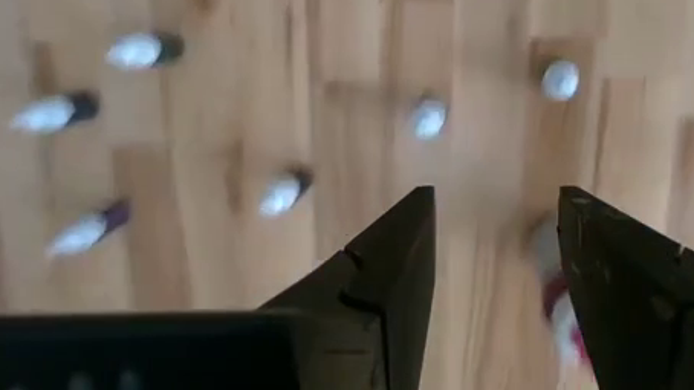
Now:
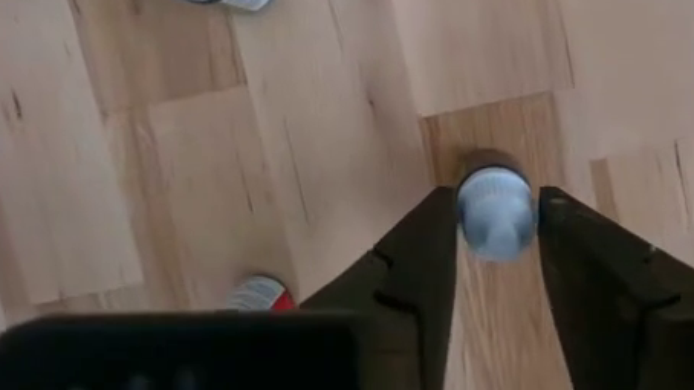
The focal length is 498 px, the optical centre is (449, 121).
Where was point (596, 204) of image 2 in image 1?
[601, 96]
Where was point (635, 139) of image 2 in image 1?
[626, 71]
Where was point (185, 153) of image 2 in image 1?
[416, 28]
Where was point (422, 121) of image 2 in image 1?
[530, 43]
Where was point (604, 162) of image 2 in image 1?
[609, 81]
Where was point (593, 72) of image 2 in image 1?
[616, 35]
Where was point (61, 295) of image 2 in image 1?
[338, 82]
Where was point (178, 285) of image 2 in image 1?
[395, 90]
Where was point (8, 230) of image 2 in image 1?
[321, 45]
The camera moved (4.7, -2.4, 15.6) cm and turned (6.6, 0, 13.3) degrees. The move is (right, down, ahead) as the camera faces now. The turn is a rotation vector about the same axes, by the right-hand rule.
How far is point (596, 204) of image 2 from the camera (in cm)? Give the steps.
In image 1: (601, 96)
Lens distortion: small
Corrected for the turn = (601, 96) rotated by (-6.6, 0, -13.3) degrees = (597, 119)
Shift in y = 119 - 204 = -85 px
Pixels from centre = 119 - 121 = -2 px
Depth = (focal length × move down - pixels from centre × move ahead) / shift = (498 × (-2.4) - (-2) × 15.6) / (-85) = (-1195.2 - (-31.2)) / (-85) = -1164 / (-85) = 13.7 cm
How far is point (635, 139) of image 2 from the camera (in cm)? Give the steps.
In image 1: (626, 71)
Lens distortion: small
Corrected for the turn = (626, 71) rotated by (-6.6, 0, -13.3) degrees = (615, 89)
Shift in y = 89 - 139 = -50 px
Pixels from centre = 89 - 121 = -32 px
Depth = (focal length × move down - pixels from centre × move ahead) / shift = (498 × (-2.4) - (-32) × 15.6) / (-50) = (-1195.2 - (-499.2)) / (-50) = -696 / (-50) = 13.9 cm
